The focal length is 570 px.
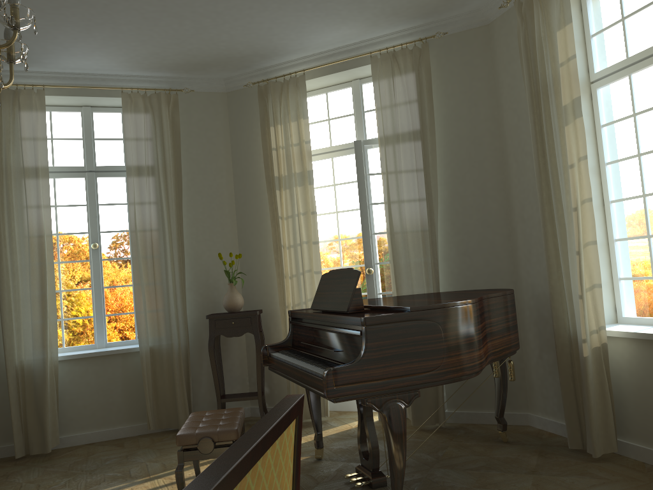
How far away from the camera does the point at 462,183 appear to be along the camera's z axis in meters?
5.07

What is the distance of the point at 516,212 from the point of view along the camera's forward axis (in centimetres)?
479

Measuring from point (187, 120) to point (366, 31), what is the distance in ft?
6.96

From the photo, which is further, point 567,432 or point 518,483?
point 567,432

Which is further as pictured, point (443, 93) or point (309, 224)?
point (309, 224)

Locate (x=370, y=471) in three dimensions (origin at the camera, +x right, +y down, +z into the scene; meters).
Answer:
(0.29, 1.49, 3.72)

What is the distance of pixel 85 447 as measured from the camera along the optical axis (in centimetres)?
528

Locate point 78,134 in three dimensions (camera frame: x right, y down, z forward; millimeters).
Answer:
(-2598, -1160, 5931)

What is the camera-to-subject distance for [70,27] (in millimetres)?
4624

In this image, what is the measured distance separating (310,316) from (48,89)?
12.2 ft

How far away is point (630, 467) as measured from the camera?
3.66 meters

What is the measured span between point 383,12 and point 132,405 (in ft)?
14.3

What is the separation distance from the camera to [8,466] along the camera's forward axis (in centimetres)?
489

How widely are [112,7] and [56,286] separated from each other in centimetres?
286

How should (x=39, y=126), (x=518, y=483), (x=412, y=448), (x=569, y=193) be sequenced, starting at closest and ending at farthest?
(x=518, y=483) < (x=569, y=193) < (x=412, y=448) < (x=39, y=126)

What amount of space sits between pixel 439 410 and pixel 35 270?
386 centimetres

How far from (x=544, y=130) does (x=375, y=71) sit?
5.77ft

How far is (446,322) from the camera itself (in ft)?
10.5

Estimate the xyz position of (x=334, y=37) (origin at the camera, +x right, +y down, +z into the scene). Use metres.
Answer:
(0.07, -1.93, 5.27)

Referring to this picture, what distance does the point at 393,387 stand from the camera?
3063 millimetres

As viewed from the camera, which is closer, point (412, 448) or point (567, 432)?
point (567, 432)

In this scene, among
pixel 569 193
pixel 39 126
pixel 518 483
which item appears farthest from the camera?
pixel 39 126

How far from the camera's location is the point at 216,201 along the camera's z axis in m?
6.04
